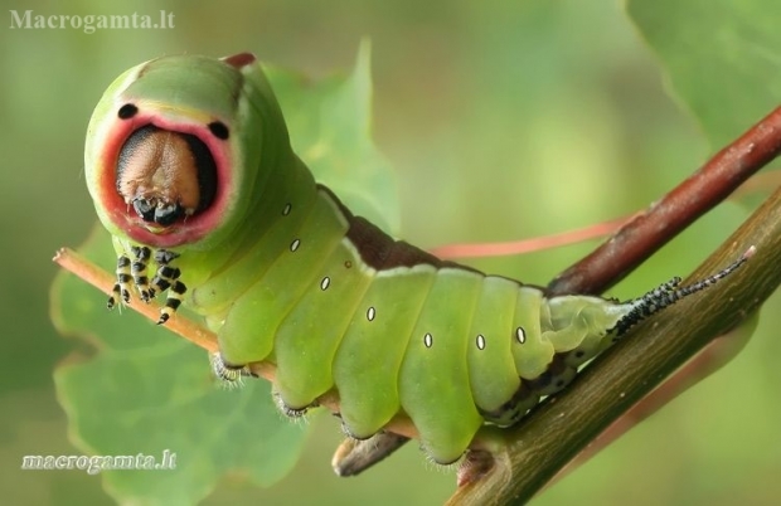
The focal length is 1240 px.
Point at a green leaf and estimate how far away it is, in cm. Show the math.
Pixel: (176, 374)
Edges: (108, 491), (365, 53)
Span in the image = sqrt((365 - 108)^2 + (491 - 53)^2) = 508 px
Physical span: about 4.4 cm
Distance = focal length * physical span / span in the image = 1240 * 4.4 / 508 = 10.7 cm
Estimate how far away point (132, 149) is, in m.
0.075
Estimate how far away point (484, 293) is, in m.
0.086
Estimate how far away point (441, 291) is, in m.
0.086
